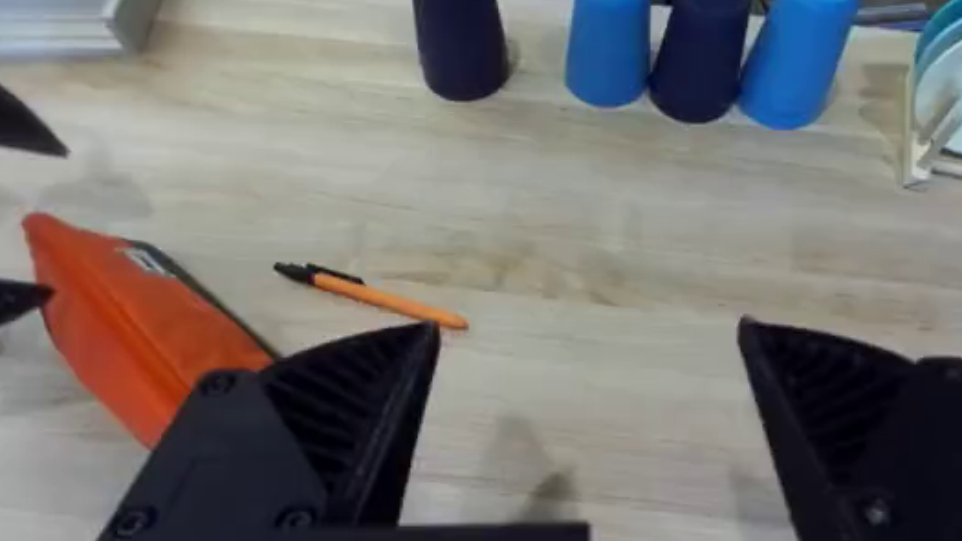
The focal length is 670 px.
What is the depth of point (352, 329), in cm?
47.0
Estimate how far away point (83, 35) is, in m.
0.58
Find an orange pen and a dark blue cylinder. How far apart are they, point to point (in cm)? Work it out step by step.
Orange pen: pixel (308, 274), depth: about 47.9 cm
Dark blue cylinder: pixel (700, 55), depth: about 50.8 cm
Gap across the image: about 33.0 cm
Depth gap = 50.8 - 47.9 = 2.9 cm
Distance = sqrt(gap across the image^2 + depth gap^2) = sqrt(33.0^2 + 2.9^2) = 33.1 cm
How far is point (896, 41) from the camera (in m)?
0.62
